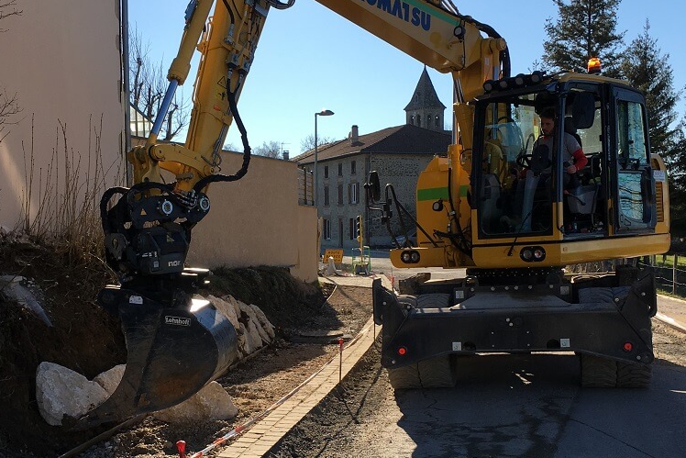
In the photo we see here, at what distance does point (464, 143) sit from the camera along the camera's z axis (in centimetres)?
984

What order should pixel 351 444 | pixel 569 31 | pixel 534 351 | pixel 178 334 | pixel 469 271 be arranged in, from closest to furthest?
1. pixel 178 334
2. pixel 351 444
3. pixel 534 351
4. pixel 469 271
5. pixel 569 31

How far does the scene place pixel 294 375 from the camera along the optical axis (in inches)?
381

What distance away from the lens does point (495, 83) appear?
8903mm

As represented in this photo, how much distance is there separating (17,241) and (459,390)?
4770 mm

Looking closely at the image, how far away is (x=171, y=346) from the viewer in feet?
18.6

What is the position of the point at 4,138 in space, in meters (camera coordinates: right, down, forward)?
(-3.23, -0.87, 7.91)

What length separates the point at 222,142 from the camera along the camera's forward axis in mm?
6986

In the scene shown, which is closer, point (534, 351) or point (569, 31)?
point (534, 351)

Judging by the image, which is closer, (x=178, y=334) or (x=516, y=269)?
(x=178, y=334)

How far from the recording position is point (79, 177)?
9.87 metres

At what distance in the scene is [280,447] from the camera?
20.6ft

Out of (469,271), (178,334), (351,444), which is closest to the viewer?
(178,334)

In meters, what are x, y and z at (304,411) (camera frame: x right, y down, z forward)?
(-0.34, 1.58, 7.26)

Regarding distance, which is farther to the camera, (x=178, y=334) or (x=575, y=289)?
(x=575, y=289)

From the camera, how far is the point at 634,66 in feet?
140

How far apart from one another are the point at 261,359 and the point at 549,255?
4.14 meters

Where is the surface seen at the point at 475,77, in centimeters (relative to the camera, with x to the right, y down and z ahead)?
(154, -176, 1004)

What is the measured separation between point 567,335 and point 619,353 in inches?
21.3

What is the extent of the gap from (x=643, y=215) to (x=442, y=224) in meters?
2.22

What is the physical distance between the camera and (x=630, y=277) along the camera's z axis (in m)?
9.79

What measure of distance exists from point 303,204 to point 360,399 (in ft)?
45.5

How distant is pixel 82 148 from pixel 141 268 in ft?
16.8
